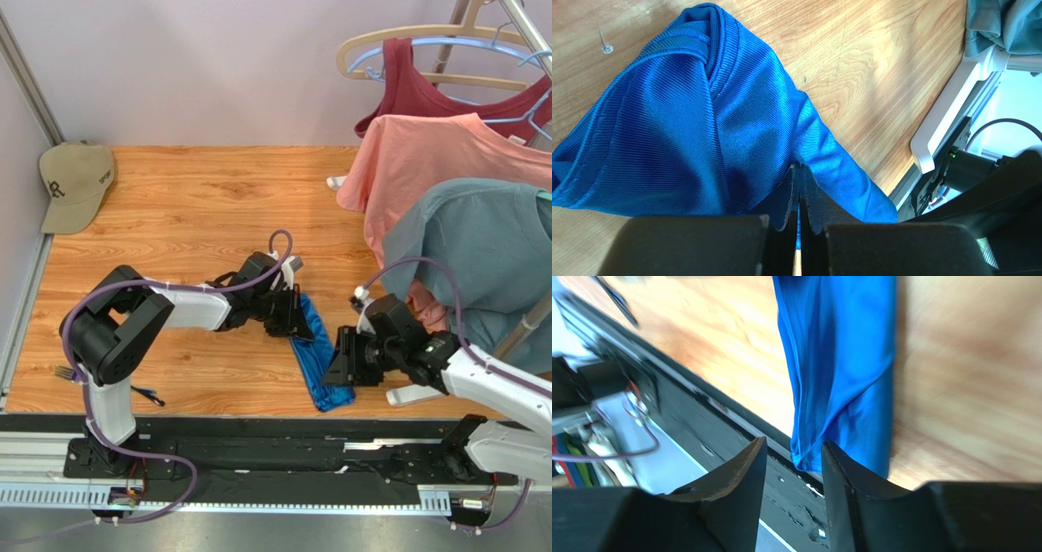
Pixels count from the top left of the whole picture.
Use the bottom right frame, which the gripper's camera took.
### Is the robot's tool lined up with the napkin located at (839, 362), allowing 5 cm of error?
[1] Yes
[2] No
1

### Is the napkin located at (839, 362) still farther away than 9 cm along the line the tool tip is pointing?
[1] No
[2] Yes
1

